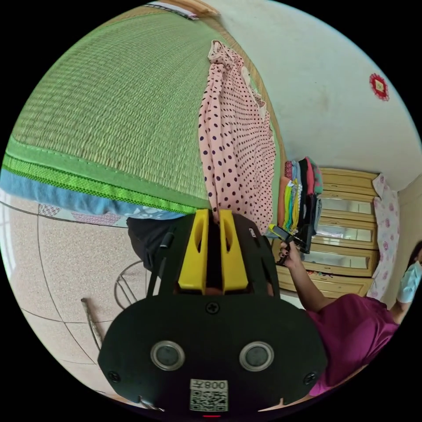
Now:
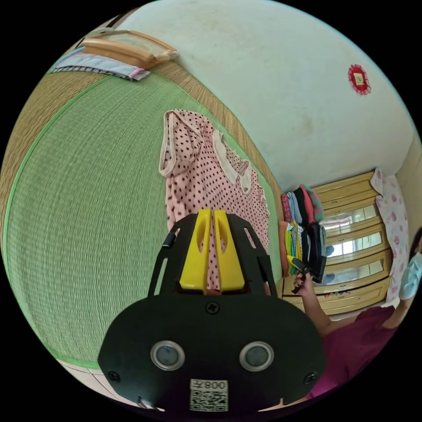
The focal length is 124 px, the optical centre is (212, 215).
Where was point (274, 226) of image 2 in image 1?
[277, 181]
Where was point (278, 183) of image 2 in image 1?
[285, 151]
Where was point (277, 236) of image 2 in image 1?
[278, 192]
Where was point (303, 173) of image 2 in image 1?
[311, 148]
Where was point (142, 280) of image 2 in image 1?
[168, 110]
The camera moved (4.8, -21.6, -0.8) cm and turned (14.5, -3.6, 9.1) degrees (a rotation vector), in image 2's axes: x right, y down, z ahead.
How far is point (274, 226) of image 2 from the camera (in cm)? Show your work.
Match in image 1: (277, 181)
Lens distortion: too large to triangulate
Estimated depth: about 90.3 cm
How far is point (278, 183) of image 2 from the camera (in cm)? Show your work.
Match in image 1: (285, 151)
Lens distortion: too large to triangulate
Estimated depth: about 149.8 cm
